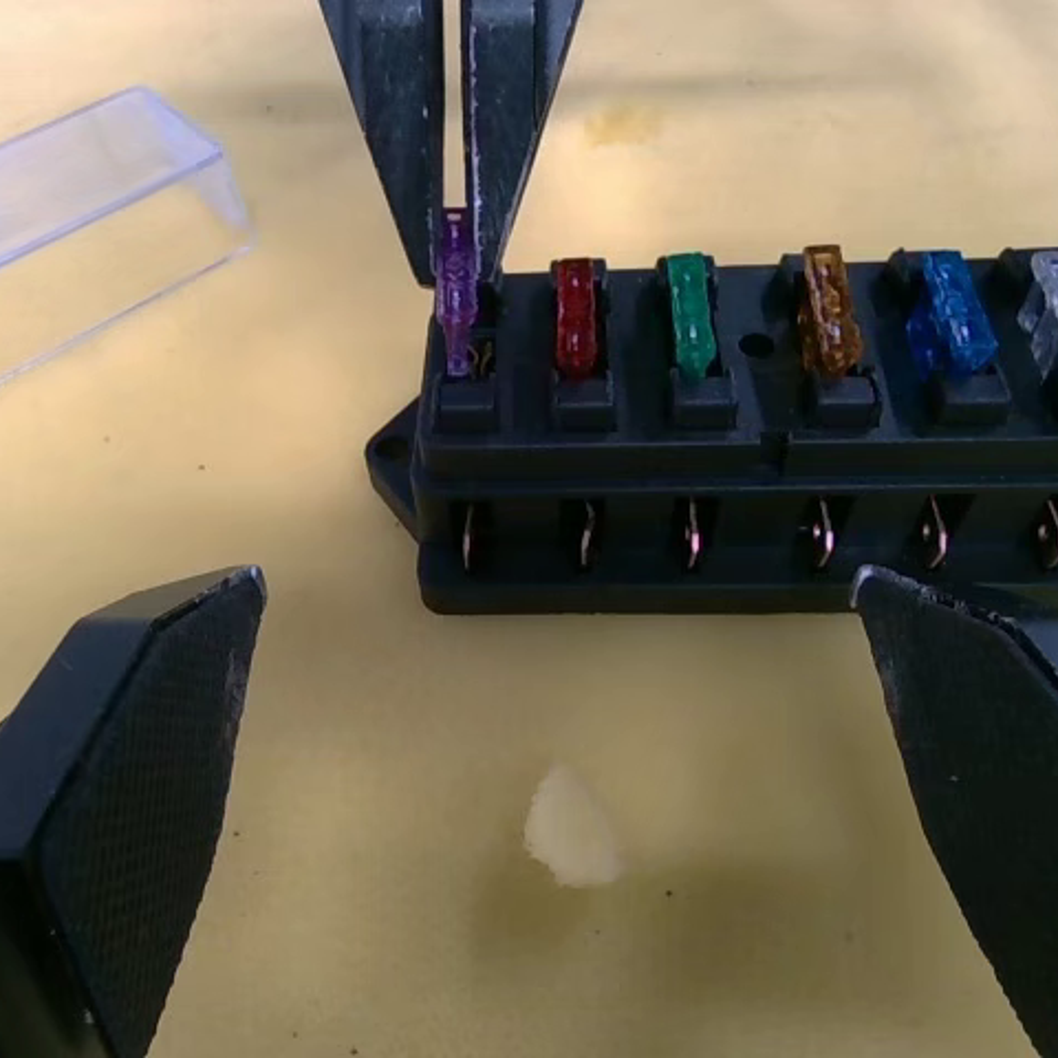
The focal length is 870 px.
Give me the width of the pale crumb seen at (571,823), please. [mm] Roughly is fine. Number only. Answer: 11
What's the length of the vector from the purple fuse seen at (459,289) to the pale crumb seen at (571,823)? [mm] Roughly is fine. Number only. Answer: 68
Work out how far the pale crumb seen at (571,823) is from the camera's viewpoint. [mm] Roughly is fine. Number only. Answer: 108
